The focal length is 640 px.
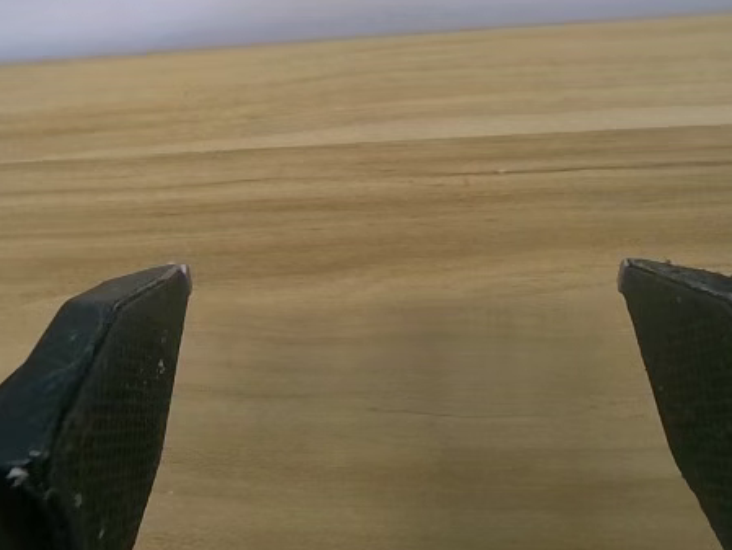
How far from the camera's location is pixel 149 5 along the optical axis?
0.787 ft

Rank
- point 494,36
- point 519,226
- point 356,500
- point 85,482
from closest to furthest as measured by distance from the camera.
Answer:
point 85,482, point 356,500, point 519,226, point 494,36

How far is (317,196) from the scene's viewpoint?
187 mm

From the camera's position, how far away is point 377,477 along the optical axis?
0.133 metres

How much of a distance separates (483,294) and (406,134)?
6.5 cm

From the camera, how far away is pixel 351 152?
7.73 inches

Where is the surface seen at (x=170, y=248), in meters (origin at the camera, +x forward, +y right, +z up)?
(0.182, -0.055, 0.007)

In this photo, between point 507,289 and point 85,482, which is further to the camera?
point 507,289

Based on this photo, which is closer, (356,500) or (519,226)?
(356,500)

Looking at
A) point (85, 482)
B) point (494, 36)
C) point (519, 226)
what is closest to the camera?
point (85, 482)

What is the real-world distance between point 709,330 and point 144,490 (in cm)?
7.1

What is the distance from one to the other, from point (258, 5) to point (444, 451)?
0.182 meters

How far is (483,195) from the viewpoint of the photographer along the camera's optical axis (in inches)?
7.01

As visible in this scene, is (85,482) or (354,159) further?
(354,159)

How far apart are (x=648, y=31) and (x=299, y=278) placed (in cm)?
14.9

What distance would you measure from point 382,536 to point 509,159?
4.29 inches

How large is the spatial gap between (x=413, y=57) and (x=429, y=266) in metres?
0.094

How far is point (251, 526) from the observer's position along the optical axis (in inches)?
5.14

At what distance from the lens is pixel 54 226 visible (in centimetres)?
19.3

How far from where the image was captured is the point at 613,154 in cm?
18.1

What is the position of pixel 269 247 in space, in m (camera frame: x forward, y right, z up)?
(0.177, -0.026, 0.008)

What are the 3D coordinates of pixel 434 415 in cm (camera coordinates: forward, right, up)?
(13.9, 1.5, -3.0)

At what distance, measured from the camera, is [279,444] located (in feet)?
0.460
